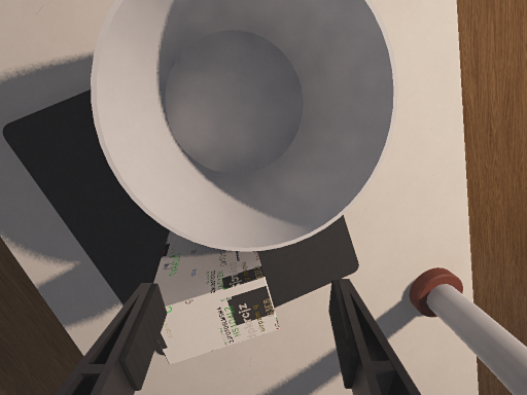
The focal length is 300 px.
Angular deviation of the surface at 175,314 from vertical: 90 degrees
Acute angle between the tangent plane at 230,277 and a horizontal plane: 90 degrees
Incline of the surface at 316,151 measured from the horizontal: 84 degrees
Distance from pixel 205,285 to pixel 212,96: 240 mm
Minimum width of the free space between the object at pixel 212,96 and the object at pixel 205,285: 12 mm
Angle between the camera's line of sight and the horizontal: 69 degrees
